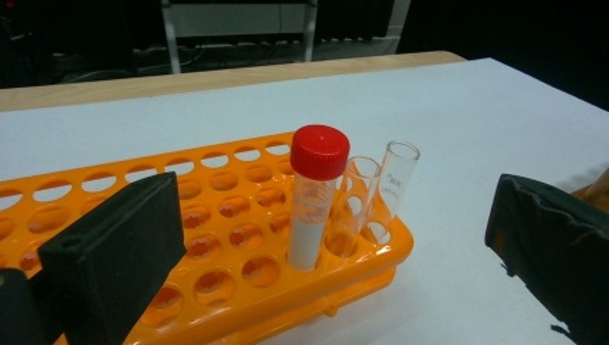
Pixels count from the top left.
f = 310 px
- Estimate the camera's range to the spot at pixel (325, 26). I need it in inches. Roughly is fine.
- It's about 90 in away.
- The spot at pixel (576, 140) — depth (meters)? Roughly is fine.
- 0.39 m or so.
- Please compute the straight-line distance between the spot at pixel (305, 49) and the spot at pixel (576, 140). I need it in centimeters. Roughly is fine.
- ~162 cm
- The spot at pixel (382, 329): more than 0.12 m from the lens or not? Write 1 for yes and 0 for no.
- 1
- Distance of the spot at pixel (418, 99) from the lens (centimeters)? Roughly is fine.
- I'd say 42 cm.
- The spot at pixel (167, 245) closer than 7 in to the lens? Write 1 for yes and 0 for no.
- 1
